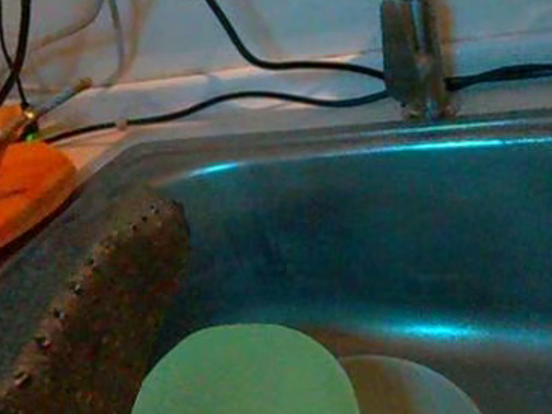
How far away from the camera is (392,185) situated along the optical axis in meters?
0.431

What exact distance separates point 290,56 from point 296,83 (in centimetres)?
2.3

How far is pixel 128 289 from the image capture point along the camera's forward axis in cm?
8.2

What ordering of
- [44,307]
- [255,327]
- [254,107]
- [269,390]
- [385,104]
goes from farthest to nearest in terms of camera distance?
1. [254,107]
2. [385,104]
3. [255,327]
4. [269,390]
5. [44,307]

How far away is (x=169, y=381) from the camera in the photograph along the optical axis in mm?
419

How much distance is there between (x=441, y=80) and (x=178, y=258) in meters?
0.358

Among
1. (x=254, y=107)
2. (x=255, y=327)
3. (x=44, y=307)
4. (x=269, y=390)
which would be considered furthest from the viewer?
(x=254, y=107)

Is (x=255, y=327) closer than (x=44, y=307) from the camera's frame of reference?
No

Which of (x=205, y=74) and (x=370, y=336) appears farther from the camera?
(x=205, y=74)

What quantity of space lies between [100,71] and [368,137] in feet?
0.942

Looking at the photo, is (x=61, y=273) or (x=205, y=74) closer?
(x=61, y=273)

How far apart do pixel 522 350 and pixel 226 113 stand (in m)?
0.311

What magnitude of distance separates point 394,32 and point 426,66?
3.5 centimetres

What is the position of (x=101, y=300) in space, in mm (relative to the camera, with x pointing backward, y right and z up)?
(-76, -21, -11)

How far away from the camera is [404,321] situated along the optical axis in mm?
471

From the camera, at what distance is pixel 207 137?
507 mm

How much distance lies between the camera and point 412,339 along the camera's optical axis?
46.4 cm

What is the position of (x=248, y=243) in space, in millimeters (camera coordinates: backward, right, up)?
(-483, -21, -28)

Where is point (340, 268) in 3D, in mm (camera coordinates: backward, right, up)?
(-474, 50, -48)

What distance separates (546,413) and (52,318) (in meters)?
0.401

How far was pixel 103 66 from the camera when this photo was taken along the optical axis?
58.1 centimetres

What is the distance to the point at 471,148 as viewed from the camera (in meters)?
0.398

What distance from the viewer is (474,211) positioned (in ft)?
1.356
